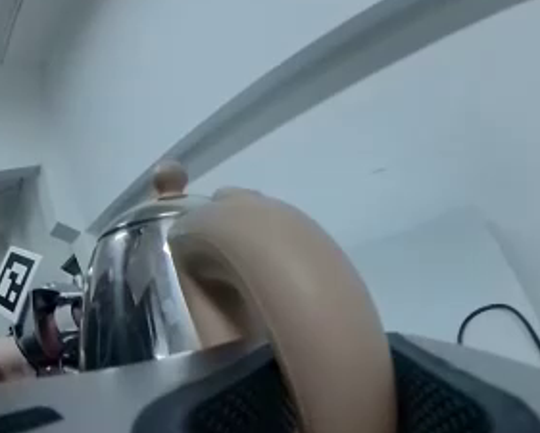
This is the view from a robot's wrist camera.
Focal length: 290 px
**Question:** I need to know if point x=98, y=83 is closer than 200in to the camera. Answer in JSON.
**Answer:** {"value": true}

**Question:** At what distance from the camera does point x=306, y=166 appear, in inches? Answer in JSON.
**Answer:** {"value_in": 45.7}

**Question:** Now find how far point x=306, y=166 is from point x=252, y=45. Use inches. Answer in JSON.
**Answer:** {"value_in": 20.4}

